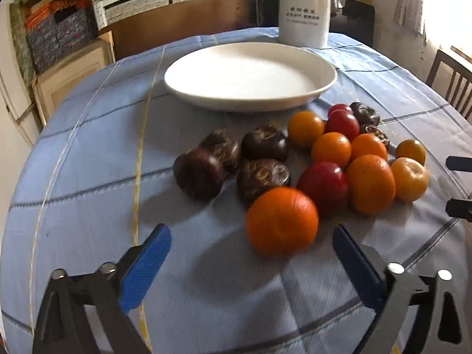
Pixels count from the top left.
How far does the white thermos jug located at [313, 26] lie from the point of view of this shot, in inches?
The range from the camera to the white thermos jug located at [313, 26] is 15.6 in.
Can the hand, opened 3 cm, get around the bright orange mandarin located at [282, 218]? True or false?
false
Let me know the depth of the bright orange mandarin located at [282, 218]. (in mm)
Along the camera's viewing axis, the bright orange mandarin located at [282, 218] is 110 mm out.
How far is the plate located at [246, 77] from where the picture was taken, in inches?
Looking through the camera, the plate located at [246, 77] is about 11.8 in away.
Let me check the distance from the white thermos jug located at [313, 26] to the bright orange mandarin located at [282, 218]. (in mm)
The vector from the white thermos jug located at [313, 26] to the bright orange mandarin located at [282, 218] has a length of 499 mm.
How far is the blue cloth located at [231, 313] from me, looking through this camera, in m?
The blue cloth located at [231, 313] sits 0.104 m from the camera.
